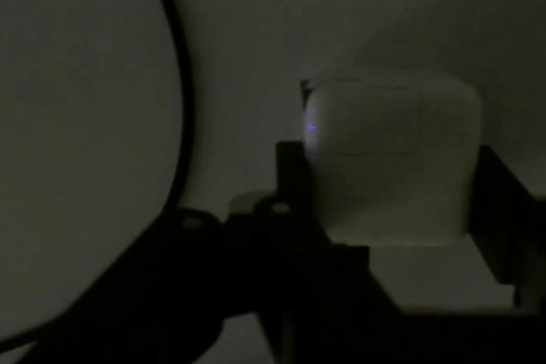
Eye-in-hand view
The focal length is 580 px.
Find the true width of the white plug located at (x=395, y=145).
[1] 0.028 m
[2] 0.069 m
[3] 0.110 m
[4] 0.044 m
[4] 0.044 m
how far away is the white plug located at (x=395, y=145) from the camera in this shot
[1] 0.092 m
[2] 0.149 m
[2] 0.149 m
